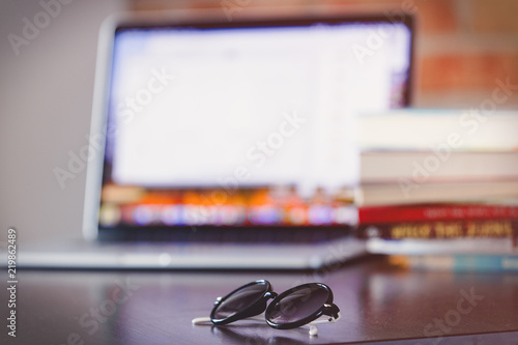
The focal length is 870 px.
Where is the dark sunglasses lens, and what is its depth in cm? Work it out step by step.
Position in the image: (297, 304)
Opposite edges: (266, 318), (326, 290)
Apparent size = √((326 − 266)² + (318 − 290)²) = 66 px
Physical size ≈ 6.5 cm
Distance = focal length × physical size / apparent size = 870 × 6.5 / 66 = 85.7 cm
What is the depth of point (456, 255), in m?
1.272
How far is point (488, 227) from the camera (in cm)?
126.7
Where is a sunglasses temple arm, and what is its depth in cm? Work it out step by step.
Position in the image: (210, 322)
Opposite edges: (191, 321), (263, 318)
Apparent size = √((263 − 191)² + (321 − 318)²) = 72 px
Physical size ≈ 7.3 cm
Distance = focal length × physical size / apparent size = 870 × 7.3 / 72 = 88.2 cm
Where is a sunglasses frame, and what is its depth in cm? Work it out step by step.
Position in the image: (268, 308)
Opposite edges: (212, 308), (335, 305)
Apparent size = √((335 − 212)² + (308 − 305)²) = 123 px
Physical size ≈ 12.2 cm
Distance = focal length × physical size / apparent size = 870 × 12.2 / 123 = 86.3 cm
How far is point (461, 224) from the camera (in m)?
1.275
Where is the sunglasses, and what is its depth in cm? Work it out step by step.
Position in the image: (279, 309)
Opposite edges: (193, 319), (335, 305)
Apparent size = √((335 − 193)² + (319 − 305)²) = 143 px
Physical size ≈ 14.0 cm
Distance = focal length × physical size / apparent size = 870 × 14.0 / 143 = 85.2 cm
